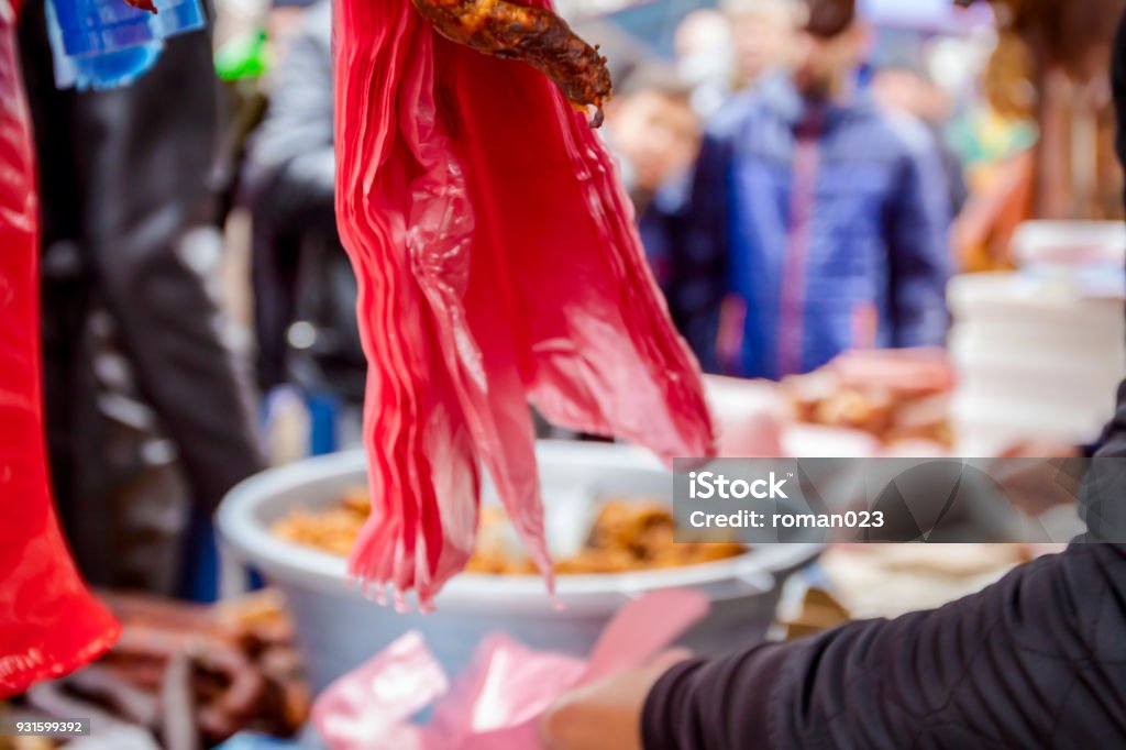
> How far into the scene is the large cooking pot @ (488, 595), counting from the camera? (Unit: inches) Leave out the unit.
56.9
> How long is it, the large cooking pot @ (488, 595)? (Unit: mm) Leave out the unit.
580
